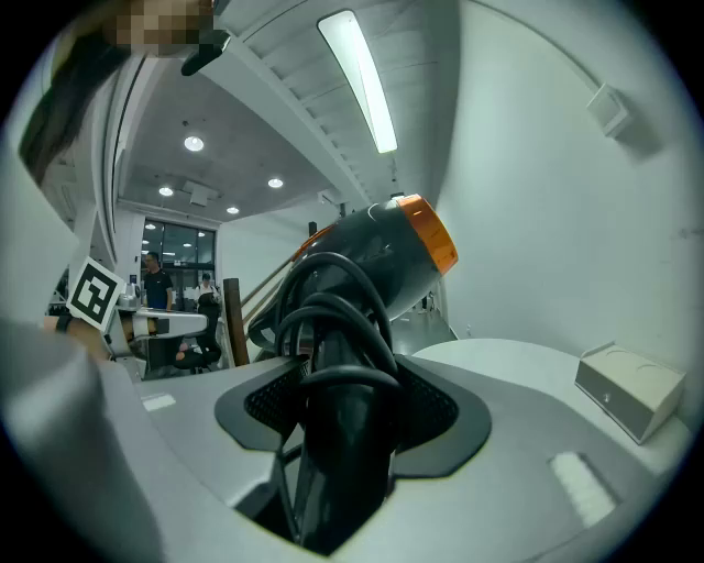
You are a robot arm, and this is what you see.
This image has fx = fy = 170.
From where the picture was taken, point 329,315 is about 10 cm away.
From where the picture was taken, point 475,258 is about 124 cm away.
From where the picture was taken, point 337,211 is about 533 cm away.
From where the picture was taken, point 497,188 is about 67 cm away.
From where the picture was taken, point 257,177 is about 291 cm away.
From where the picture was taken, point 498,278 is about 86 cm away.
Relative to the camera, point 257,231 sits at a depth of 246 cm.
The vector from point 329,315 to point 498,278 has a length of 122 cm.
